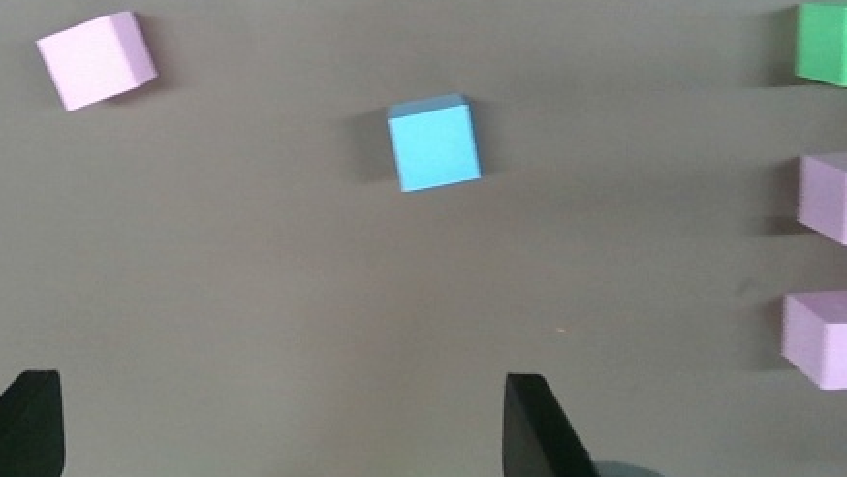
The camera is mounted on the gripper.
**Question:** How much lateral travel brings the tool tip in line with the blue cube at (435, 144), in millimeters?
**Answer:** 91 millimeters to the right

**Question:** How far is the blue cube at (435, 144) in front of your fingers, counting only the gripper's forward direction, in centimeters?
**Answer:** approx. 42.3 centimeters

